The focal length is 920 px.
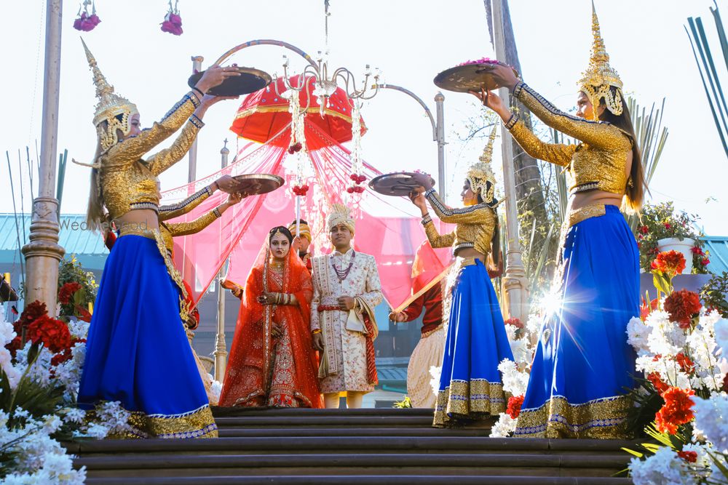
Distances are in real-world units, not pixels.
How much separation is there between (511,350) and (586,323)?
1.23 meters

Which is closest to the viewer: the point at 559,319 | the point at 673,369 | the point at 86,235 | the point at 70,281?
the point at 673,369

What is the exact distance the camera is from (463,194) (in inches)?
282

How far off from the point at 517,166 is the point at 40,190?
10286 millimetres

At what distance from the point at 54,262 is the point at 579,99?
13.3 ft

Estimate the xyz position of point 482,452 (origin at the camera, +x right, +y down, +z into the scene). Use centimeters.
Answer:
(67, 119, 519)

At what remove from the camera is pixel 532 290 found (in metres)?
12.5

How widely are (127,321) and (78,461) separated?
1.09 meters

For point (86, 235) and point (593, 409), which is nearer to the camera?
point (593, 409)

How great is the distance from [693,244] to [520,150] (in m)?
4.46

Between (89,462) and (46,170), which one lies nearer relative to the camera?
(89,462)

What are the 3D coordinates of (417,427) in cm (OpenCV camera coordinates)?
(37, 127, 629)

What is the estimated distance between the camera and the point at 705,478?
3.90 m

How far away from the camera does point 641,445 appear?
16.2ft

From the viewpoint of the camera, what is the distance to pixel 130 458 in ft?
16.0

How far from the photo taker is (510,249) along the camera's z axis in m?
9.51

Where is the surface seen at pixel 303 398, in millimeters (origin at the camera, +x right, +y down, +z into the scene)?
(-519, 1336, 7836)

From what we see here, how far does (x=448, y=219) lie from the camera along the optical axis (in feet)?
22.5

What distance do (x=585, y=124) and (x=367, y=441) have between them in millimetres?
2396

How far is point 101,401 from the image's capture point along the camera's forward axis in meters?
5.52

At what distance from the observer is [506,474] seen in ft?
15.9

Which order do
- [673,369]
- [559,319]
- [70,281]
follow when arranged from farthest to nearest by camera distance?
1. [70,281]
2. [559,319]
3. [673,369]
